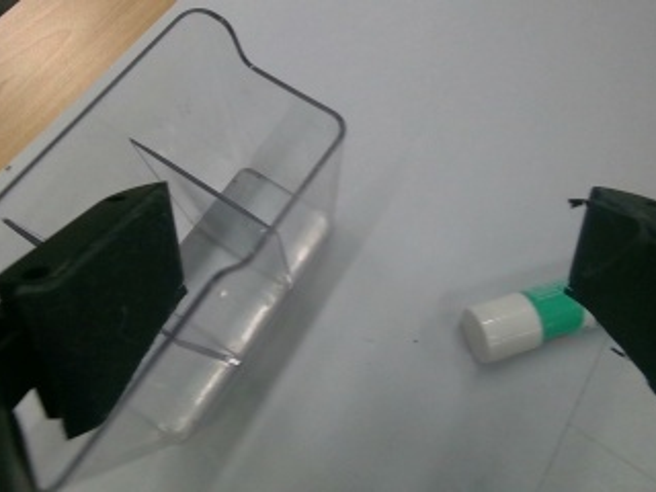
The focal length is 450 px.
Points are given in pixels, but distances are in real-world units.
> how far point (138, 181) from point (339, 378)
About 0.142 metres, straight-line.
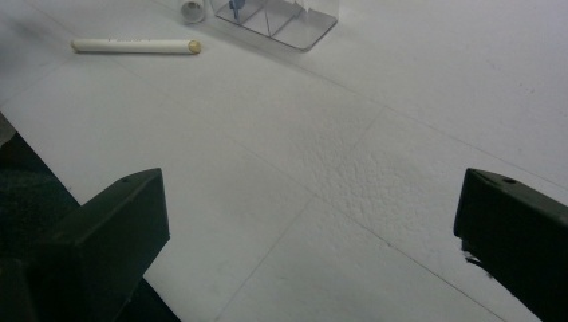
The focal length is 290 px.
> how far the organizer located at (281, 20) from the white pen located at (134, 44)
About 0.151 metres, straight-line.
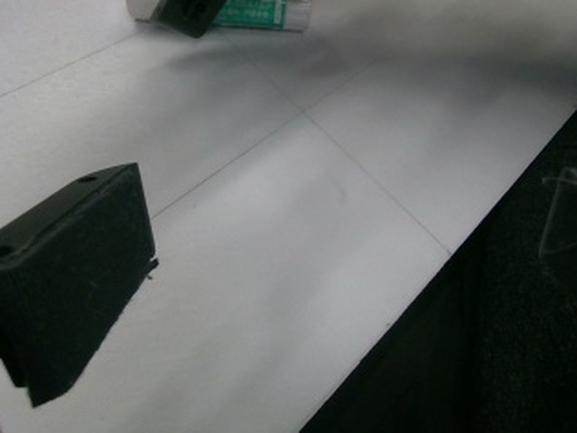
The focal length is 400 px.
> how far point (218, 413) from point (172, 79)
About 0.161 metres, straight-line.
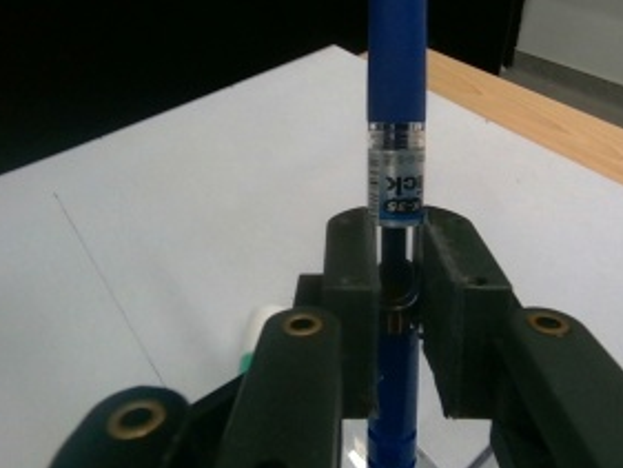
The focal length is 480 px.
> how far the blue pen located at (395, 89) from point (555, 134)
About 0.363 metres, straight-line.
